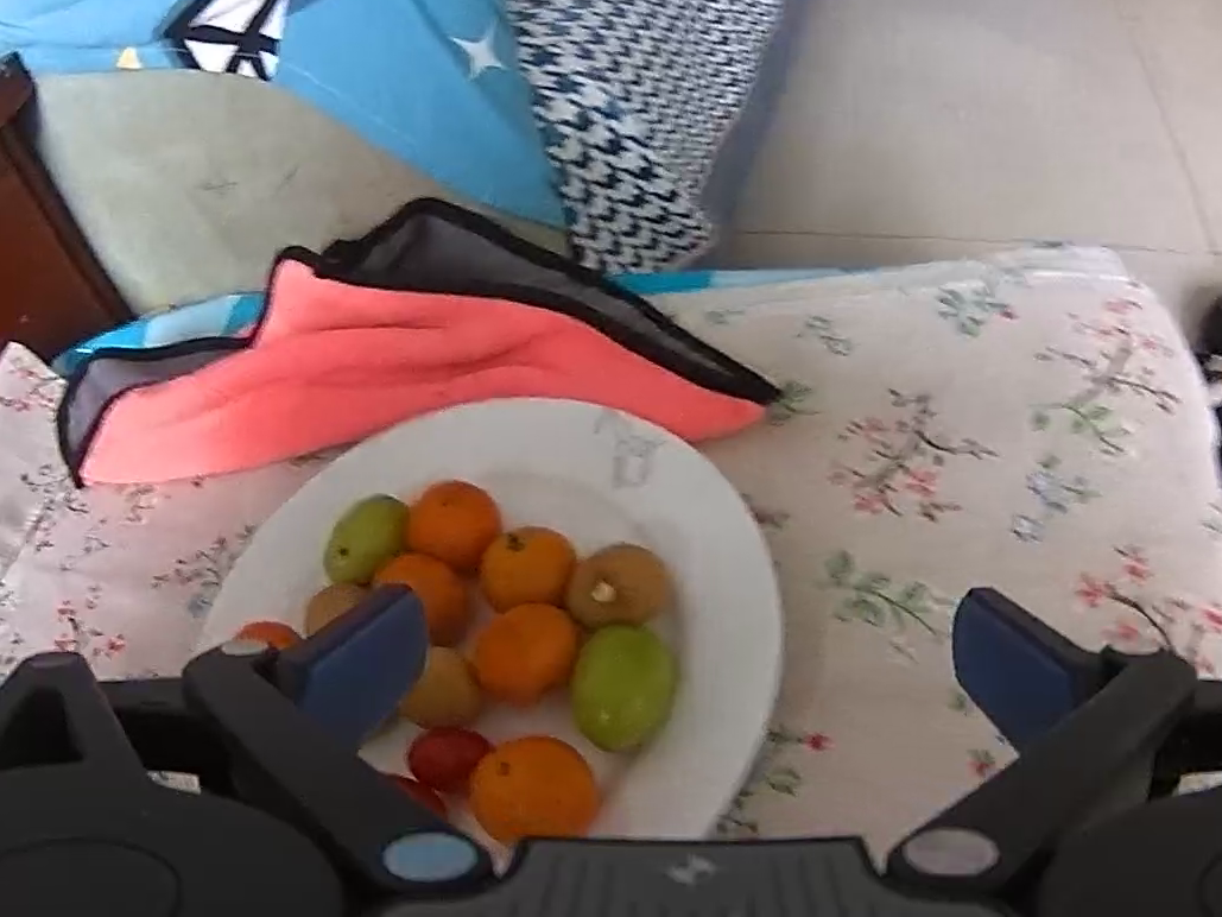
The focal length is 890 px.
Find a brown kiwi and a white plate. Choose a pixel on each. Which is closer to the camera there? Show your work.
Brown kiwi: pixel (625, 585), depth ≈ 24.9 cm
White plate: pixel (605, 478), depth ≈ 30.2 cm
Compare the depths: 24.9 < 30.2
Answer: brown kiwi
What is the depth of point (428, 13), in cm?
33.4
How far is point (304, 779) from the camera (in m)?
0.064
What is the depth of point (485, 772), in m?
0.212
